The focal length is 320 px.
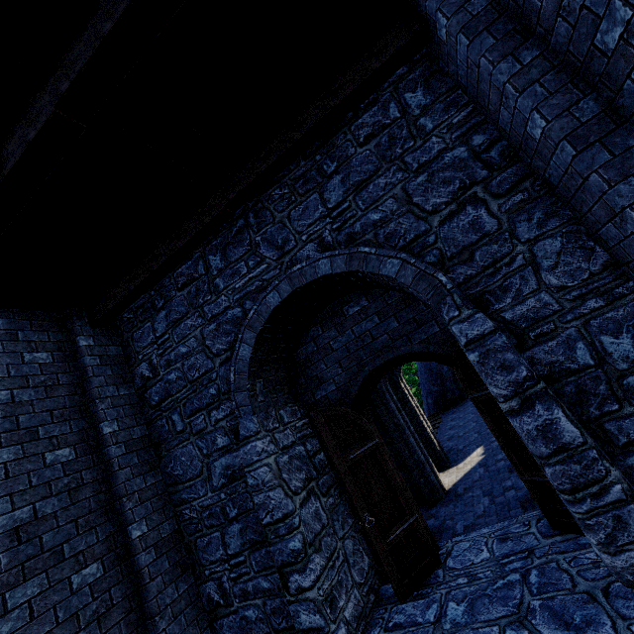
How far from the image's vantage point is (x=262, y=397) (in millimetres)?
4703

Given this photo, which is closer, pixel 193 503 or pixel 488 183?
pixel 488 183

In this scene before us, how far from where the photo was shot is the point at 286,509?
3.98m

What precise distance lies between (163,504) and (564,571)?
5.16 metres

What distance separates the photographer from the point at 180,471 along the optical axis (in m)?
4.93

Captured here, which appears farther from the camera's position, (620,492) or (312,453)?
(312,453)

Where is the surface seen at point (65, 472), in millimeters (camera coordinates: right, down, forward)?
(-3361, 2075, 4242)

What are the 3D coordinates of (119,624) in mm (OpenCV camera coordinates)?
(-2407, 3747, 3861)

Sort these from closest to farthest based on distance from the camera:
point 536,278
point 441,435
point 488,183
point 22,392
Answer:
point 536,278 → point 488,183 → point 22,392 → point 441,435

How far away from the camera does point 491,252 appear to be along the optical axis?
340 centimetres

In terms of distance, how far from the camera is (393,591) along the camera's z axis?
174 inches

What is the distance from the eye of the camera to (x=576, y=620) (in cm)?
277

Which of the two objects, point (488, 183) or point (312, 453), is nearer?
point (488, 183)

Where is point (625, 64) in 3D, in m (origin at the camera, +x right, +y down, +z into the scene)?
(2.15, -1.76, 2.21)

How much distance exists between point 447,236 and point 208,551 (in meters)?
5.37

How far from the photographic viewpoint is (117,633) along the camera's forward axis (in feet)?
12.5

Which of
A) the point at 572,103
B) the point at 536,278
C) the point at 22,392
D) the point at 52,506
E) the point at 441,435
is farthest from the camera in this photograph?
the point at 441,435

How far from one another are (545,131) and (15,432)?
6.71 metres

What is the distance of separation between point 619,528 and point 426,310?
118 inches

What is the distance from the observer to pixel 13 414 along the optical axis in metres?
4.12

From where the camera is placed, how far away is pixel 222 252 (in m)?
4.96

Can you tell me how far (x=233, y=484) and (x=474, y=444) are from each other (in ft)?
23.6

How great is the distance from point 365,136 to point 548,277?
276cm
